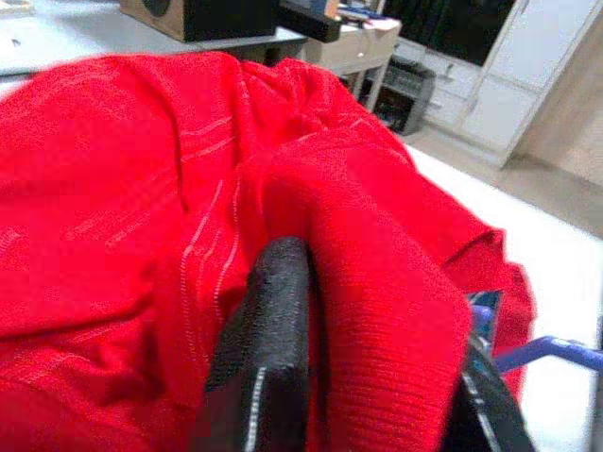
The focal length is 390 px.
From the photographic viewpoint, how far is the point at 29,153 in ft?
0.469

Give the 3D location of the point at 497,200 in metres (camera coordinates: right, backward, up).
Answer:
(0.251, -0.485, 0.033)

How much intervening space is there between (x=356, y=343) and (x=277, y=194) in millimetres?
57

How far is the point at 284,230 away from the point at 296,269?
0.096 feet

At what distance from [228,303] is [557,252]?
0.437 meters

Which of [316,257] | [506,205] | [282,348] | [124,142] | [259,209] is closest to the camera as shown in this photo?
[282,348]

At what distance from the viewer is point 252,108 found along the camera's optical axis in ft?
0.759

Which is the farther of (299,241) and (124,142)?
(124,142)

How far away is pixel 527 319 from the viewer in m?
0.290

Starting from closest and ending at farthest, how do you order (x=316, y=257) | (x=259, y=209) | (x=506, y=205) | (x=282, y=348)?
1. (x=282, y=348)
2. (x=316, y=257)
3. (x=259, y=209)
4. (x=506, y=205)

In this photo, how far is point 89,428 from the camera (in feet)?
0.370

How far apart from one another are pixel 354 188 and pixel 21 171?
0.123 metres

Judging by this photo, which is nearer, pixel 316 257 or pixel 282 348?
pixel 282 348

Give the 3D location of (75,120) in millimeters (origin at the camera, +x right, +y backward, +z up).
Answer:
(-96, -161, 45)

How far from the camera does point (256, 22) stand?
2.765 feet

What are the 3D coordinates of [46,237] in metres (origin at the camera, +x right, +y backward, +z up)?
(-0.086, -0.127, -0.004)

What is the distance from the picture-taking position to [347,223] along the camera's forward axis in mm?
79

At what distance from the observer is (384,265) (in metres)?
0.068

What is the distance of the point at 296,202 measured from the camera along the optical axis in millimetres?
99

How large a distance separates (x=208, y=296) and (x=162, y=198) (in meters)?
0.066

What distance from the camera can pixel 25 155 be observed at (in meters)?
0.142

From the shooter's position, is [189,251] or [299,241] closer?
[299,241]

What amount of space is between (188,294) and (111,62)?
154mm
